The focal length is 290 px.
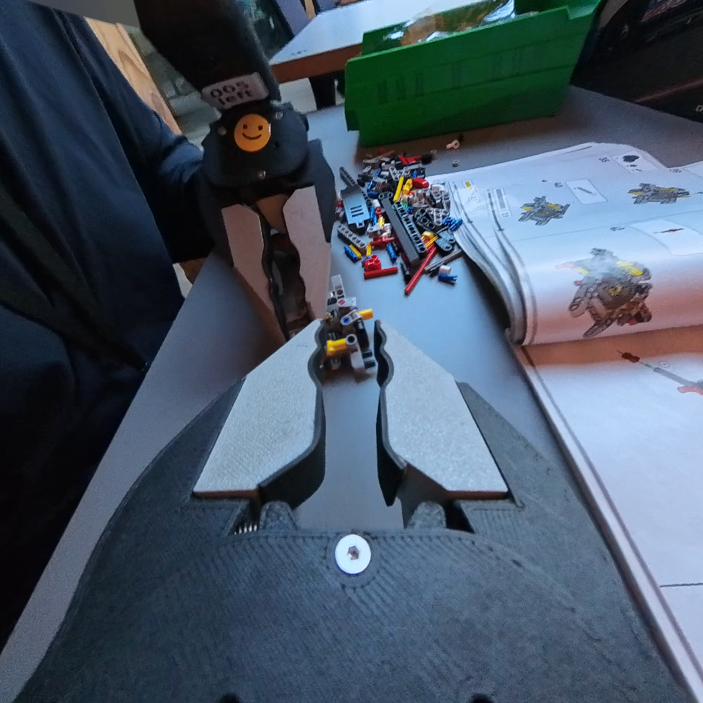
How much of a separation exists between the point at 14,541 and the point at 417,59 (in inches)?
23.60

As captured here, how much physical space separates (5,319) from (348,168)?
401mm

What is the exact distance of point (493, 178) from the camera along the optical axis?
1.076 ft

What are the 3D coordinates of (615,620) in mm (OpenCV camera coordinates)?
(41, 42, 46)

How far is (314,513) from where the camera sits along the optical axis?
15.9 centimetres

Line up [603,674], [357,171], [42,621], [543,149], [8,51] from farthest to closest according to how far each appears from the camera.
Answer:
[357,171]
[543,149]
[8,51]
[42,621]
[603,674]

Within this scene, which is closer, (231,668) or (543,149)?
(231,668)

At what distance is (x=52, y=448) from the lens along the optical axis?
8.08 inches

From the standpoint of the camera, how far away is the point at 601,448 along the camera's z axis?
147 millimetres

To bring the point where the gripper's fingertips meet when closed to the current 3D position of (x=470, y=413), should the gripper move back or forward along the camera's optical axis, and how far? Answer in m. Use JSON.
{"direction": "back", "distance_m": 0.069}

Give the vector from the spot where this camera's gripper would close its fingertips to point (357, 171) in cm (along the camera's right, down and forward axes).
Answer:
(0.8, -23.8, 26.1)

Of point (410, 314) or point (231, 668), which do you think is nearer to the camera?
point (231, 668)

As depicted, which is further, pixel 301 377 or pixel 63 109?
pixel 63 109

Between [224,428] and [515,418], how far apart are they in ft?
0.518

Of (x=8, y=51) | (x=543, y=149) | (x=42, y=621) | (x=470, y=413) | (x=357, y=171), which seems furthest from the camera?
(x=357, y=171)

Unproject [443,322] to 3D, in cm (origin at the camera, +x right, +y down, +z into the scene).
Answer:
(6.9, -2.2, 22.2)

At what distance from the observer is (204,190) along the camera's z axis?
0.207 meters

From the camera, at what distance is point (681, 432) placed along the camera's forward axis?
145mm

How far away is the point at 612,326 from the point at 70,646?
0.231 metres

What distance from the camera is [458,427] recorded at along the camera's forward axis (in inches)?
3.11

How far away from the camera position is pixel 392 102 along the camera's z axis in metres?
0.401

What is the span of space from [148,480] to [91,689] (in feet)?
0.111

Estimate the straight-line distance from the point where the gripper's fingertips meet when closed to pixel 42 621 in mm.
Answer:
222

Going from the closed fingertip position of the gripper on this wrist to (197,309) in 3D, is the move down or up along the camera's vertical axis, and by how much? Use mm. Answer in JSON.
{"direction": "up", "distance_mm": 27}

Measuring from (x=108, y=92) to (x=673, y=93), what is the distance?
1.987 feet

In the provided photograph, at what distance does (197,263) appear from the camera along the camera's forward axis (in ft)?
3.339

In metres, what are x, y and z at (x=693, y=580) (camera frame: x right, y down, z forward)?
(0.133, 0.089, 0.114)
